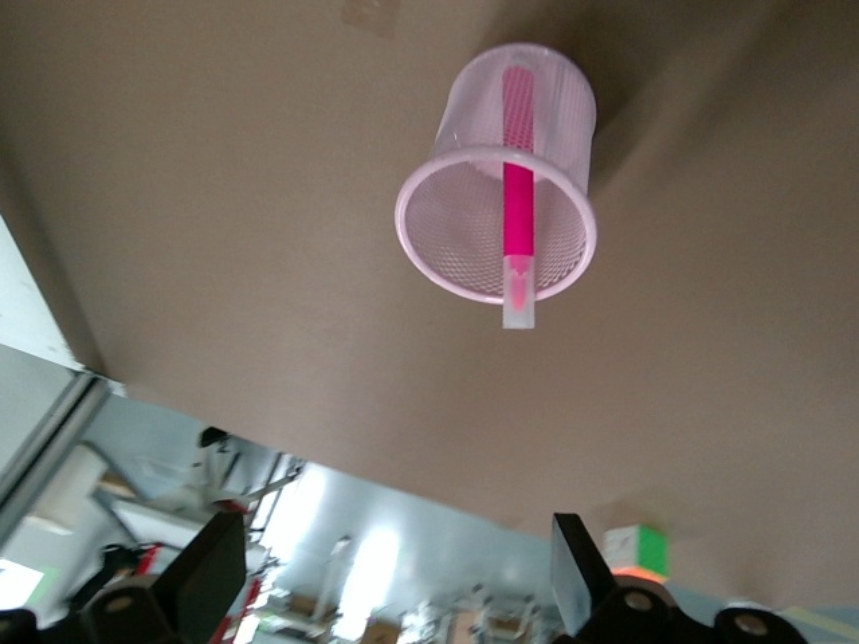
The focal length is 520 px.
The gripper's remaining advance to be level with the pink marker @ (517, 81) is 81 millimetres.
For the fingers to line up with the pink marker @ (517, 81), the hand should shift 47 millimetres right.
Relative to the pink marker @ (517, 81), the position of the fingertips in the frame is lower.
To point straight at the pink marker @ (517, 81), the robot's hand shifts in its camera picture up.
